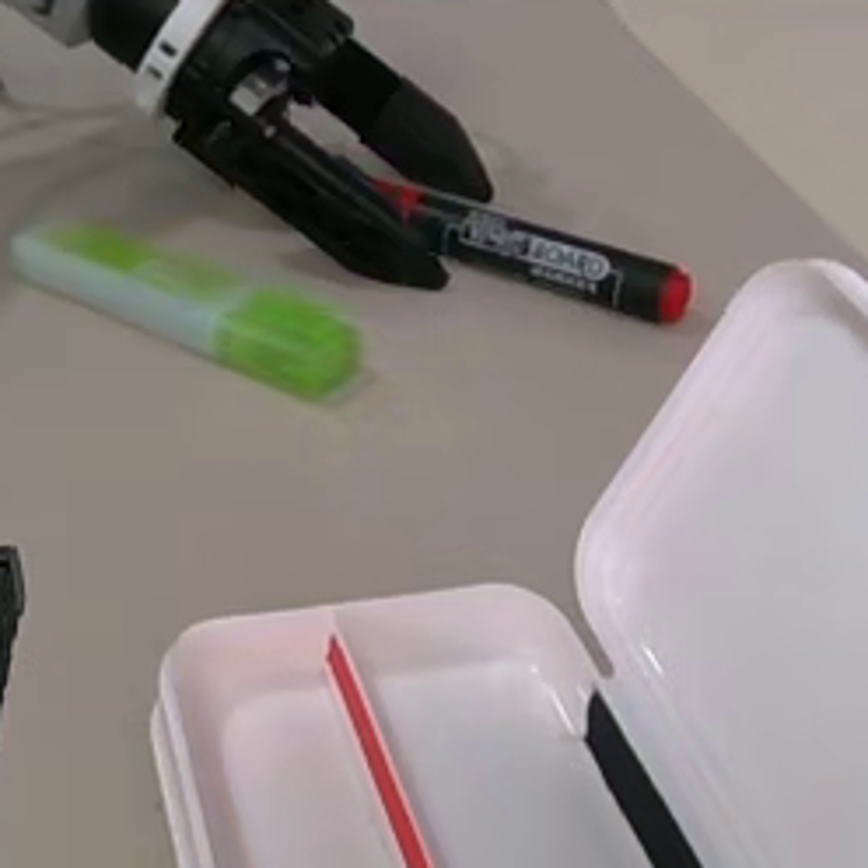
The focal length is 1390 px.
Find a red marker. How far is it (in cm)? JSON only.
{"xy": [593, 271], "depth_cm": 41.1}
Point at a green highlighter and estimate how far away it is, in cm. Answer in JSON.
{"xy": [274, 337], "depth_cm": 37.6}
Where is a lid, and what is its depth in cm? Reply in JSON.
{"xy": [803, 705], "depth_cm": 22.1}
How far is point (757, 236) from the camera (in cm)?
48.9
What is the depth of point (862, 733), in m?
0.211
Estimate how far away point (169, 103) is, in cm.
42.9
